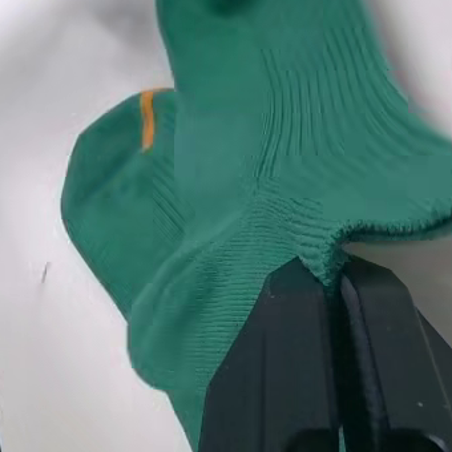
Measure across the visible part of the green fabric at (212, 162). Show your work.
Physical size ≈ 12.9 cm
Edge pixels: (86, 259), (375, 37)
Size in pixels = sqrt((375 - 86)^2 + (259 - 37)^2) = 364 px
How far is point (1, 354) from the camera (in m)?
0.213
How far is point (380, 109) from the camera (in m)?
0.143
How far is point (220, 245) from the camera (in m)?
0.141
